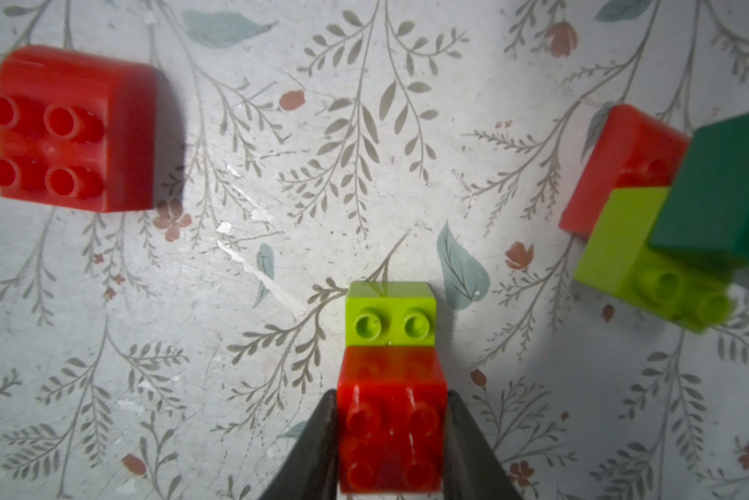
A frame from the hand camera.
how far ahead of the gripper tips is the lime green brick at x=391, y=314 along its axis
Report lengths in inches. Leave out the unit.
0.7
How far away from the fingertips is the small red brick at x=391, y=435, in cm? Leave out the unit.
1.1
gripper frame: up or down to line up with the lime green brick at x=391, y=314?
up
